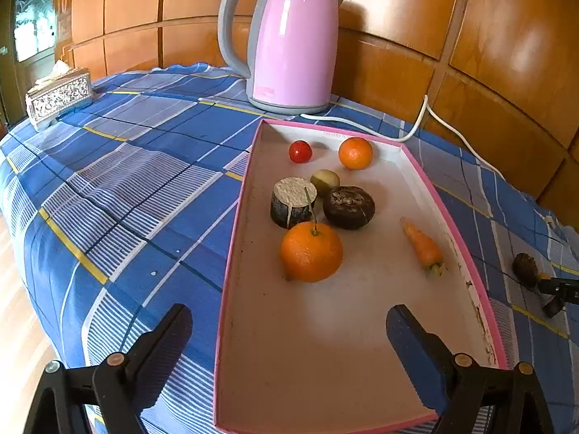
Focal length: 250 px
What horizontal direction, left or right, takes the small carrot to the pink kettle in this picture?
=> Left
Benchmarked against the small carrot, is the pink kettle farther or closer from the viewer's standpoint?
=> Farther
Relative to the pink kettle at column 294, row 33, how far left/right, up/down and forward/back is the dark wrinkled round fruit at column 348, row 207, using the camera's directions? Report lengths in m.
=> Right: 0.04 meters, down: 0.27 meters, back: 0.08 meters
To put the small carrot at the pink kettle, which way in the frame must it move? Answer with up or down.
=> Up
